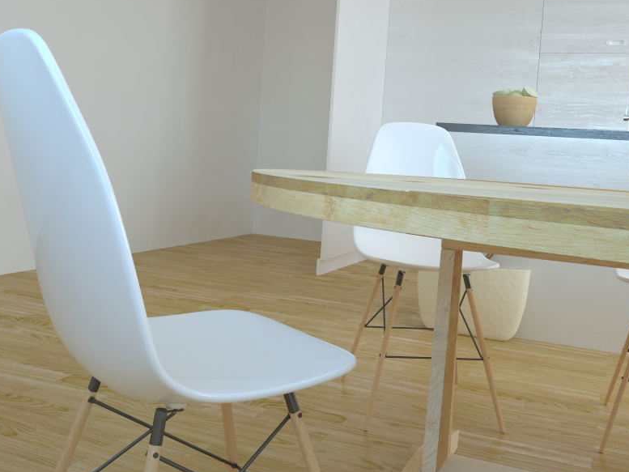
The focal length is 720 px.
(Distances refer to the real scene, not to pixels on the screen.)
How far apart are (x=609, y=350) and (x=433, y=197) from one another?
7.76 ft

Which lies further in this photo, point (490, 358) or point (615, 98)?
point (615, 98)

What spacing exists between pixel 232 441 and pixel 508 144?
2.27 meters

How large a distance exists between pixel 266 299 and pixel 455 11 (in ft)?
8.63

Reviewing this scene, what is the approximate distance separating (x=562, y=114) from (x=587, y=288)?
6.65ft

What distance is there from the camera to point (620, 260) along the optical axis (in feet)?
3.02

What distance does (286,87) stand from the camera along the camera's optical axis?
6250 mm

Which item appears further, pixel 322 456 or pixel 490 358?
pixel 490 358

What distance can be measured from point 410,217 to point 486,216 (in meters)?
0.13

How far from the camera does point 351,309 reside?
142 inches

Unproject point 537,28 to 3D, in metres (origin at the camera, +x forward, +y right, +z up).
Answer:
(4.79, 1.53, 1.42)

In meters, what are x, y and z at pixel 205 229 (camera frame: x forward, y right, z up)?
(5.76, -0.87, 0.05)

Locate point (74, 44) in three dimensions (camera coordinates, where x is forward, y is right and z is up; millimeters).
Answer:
(4201, -1422, 1135)

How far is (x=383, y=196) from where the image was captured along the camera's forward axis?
3.74 feet

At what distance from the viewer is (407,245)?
242cm

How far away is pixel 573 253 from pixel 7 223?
141 inches

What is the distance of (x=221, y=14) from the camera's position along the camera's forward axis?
18.4ft

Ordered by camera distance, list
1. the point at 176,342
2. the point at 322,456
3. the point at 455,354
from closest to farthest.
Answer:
the point at 176,342
the point at 455,354
the point at 322,456

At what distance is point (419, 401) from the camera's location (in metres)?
2.33

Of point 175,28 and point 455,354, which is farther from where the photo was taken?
point 175,28

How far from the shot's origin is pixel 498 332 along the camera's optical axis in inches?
124

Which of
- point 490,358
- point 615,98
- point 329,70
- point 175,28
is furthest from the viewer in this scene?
point 329,70

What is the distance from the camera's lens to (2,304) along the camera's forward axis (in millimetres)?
3282
